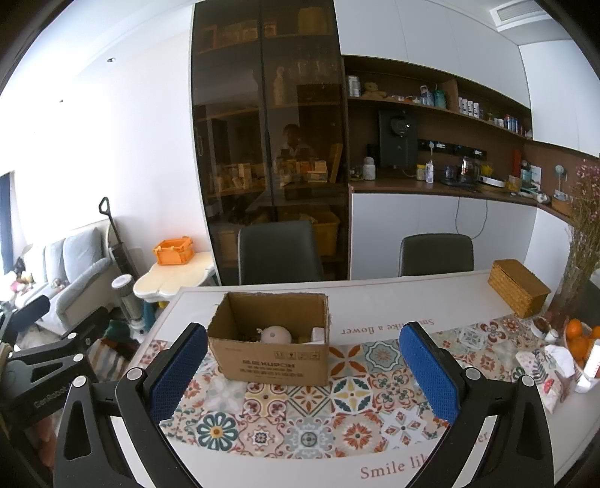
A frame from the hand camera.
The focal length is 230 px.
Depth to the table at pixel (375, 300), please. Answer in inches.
roughly 27.7 inches
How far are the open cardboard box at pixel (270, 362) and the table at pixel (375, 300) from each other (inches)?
roughly 16.6 inches
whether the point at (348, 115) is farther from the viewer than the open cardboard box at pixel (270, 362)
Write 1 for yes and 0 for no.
1
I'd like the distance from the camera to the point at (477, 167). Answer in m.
roughly 1.168 meters
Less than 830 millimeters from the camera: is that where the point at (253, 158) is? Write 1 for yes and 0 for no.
0
